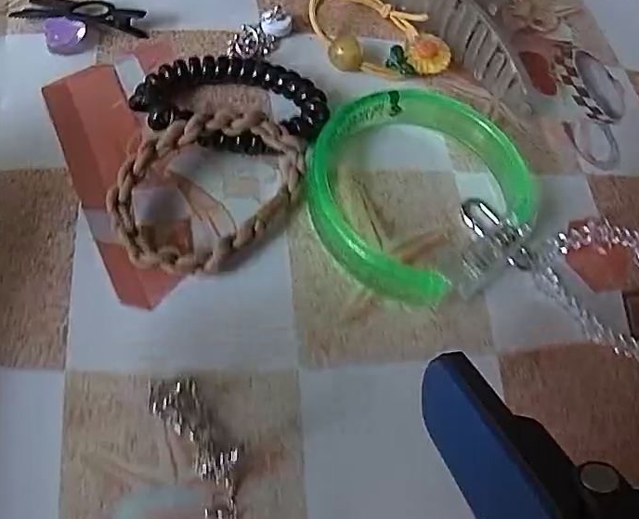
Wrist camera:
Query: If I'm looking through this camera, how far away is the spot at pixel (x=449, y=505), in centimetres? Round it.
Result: 15 centimeters.
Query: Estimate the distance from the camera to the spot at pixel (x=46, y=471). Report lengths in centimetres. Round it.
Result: 13 centimeters.
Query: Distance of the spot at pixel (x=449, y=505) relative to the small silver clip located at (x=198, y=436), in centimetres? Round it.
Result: 7 centimeters.
